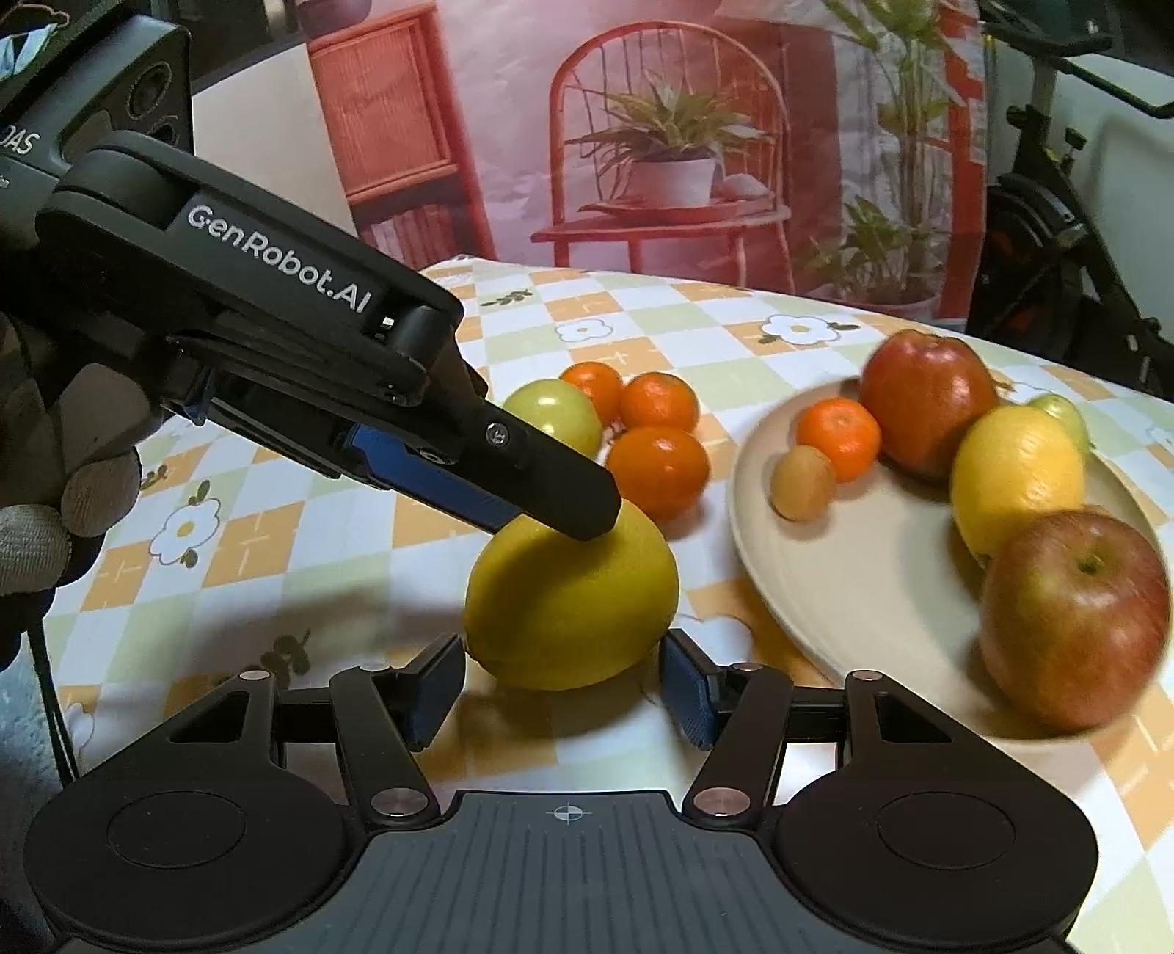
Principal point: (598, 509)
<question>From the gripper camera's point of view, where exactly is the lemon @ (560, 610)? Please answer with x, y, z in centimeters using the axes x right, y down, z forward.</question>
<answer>(-0.1, 2.2, 12.7)</answer>
